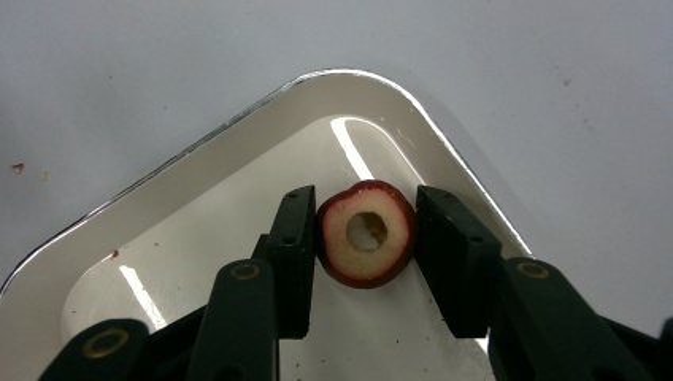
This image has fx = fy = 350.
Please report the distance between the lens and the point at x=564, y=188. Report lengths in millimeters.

Roughly 113 millimetres.

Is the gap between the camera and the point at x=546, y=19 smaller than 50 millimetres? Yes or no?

No.

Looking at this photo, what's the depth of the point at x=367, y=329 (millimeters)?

Roughly 109 millimetres.

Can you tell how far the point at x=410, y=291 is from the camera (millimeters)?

Roughly 109 millimetres.

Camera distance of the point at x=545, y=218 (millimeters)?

Roughly 112 millimetres.

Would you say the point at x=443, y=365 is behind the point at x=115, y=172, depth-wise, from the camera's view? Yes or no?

No.

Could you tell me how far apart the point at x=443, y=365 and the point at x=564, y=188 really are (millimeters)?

Roughly 69 millimetres.

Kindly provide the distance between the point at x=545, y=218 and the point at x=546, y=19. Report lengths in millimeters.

Roughly 71 millimetres.

